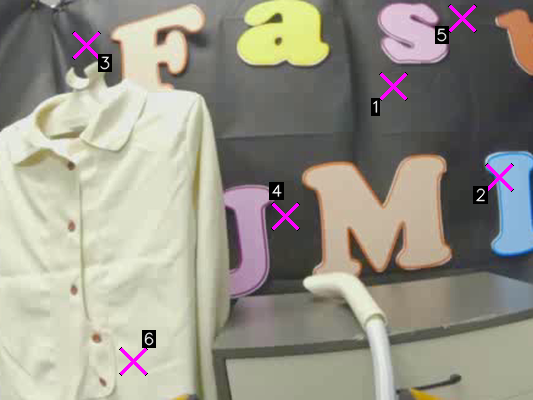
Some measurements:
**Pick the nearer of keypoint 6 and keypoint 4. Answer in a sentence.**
Looking at keypoint 6 and keypoint 4, what sits nearer the lens is keypoint 6.

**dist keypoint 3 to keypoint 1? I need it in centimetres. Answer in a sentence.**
The distance of keypoint 3 from keypoint 1 is about 85.2 cm.

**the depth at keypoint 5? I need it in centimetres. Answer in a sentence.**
The distance between the lens and keypoint 5 is 86.7 cm.

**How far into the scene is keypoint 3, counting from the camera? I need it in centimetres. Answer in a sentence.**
From the viewpoint of this photo, keypoint 3 is 96.8 cm away.

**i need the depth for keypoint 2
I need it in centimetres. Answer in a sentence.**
The z-distance from the camera to keypoint 2 is 83.6 cm.

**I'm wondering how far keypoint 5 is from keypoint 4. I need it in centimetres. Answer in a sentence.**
The distance separating keypoint 4 and keypoint 5 is roughly 78.2 cm.

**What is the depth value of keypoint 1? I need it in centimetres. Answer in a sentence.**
The image puts keypoint 1 at a depth of 87.8 cm.

